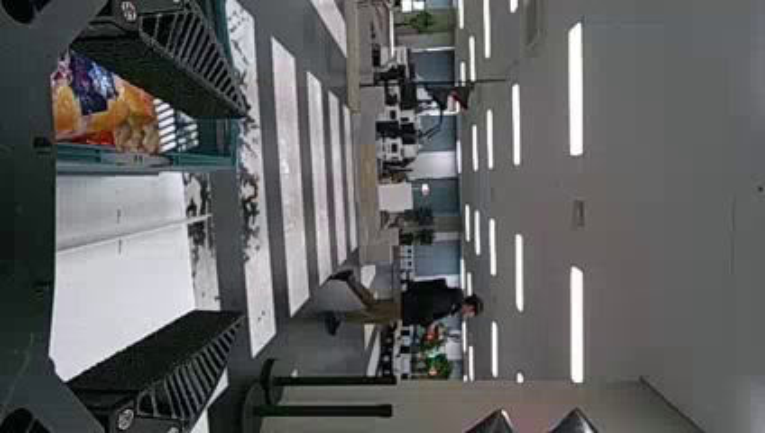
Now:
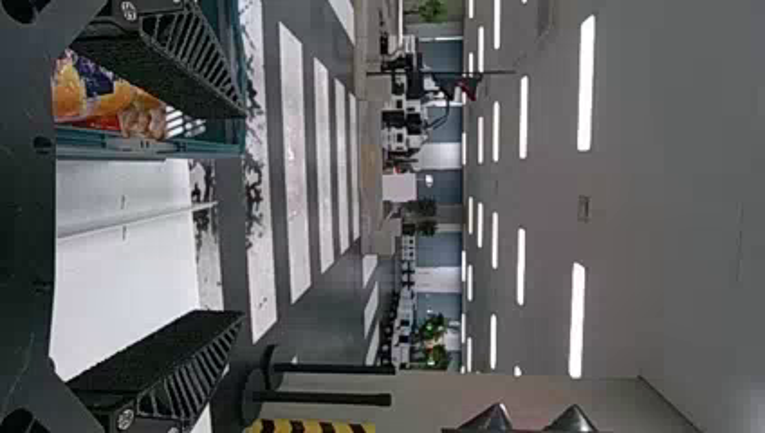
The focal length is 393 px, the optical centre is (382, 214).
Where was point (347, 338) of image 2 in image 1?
[347, 349]
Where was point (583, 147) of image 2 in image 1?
[576, 151]
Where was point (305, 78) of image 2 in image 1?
[299, 92]
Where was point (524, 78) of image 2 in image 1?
[515, 85]
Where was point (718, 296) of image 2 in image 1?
[715, 296]
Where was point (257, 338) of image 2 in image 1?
[256, 352]
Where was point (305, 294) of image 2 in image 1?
[304, 307]
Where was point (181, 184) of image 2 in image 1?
[176, 198]
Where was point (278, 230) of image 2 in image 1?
[275, 244]
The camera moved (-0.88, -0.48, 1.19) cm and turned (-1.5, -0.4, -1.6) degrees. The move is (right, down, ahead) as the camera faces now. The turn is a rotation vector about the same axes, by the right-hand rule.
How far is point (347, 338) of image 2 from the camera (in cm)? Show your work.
In image 1: (347, 349)
Lens distortion: small
Corrected for the turn = (347, 349) rotated by (1.5, 0.4, 1.6) degrees = (346, 337)
Shift in x = 346 − 347 = -1 px, too small to triangulate
Estimated depth ≈ 547.2 cm
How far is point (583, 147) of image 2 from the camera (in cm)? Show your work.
In image 1: (576, 151)
Lens distortion: small
Corrected for the turn = (576, 151) rotated by (1.5, 0.4, 1.6) degrees = (582, 146)
Shift in x = 582 − 583 = -1 px, too small to triangulate
Estimated depth ≈ 388.4 cm
